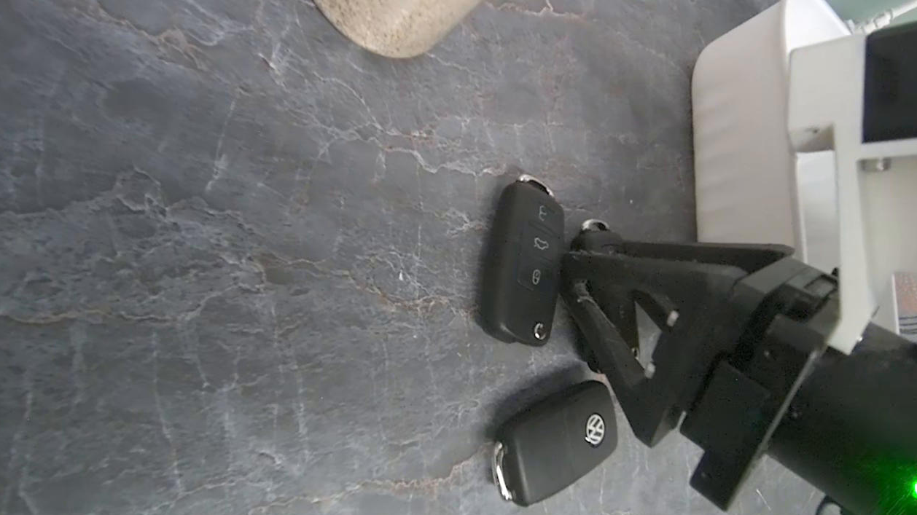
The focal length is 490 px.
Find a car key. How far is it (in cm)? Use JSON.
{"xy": [557, 439], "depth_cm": 20.0}
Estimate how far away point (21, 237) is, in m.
0.120
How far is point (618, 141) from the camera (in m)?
0.275
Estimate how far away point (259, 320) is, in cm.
15.2
